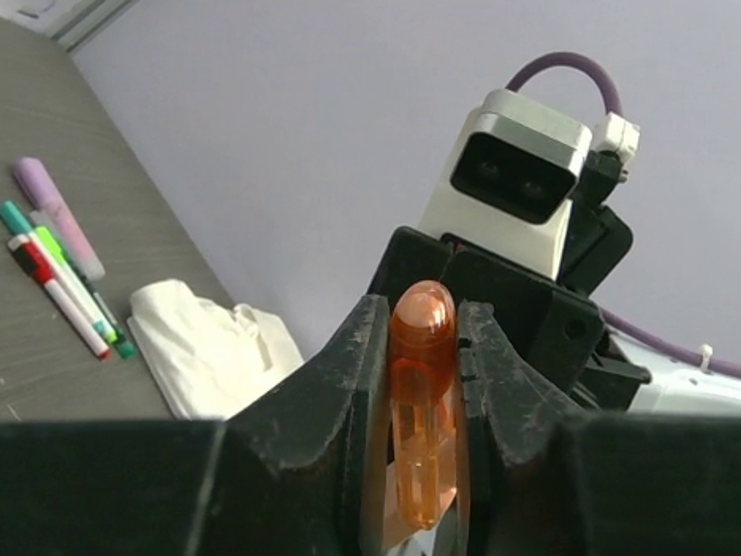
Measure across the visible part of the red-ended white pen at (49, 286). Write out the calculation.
Physical size ≈ 11.0 cm
Edge pixels: (14, 236), (101, 359)
Size in the image = sqrt((101 - 14)^2 + (359 - 236)^2) = 151 px
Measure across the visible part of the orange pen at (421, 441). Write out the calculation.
Physical size ≈ 5.0 cm
Edge pixels: (421, 282), (421, 528)
Size in the image = 528 - 282 = 246 px
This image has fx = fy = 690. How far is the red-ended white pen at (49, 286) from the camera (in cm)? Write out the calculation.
Depth = focal length * physical size / size in the image = 690 * 11.0 / 151 = 50.3 cm
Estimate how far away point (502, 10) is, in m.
0.78
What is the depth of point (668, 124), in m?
0.75
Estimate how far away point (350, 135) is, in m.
0.81
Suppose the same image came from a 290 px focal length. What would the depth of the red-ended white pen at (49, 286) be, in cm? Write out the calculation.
Depth = focal length * physical size / size in the image = 290 * 11.0 / 151 = 21.1 cm
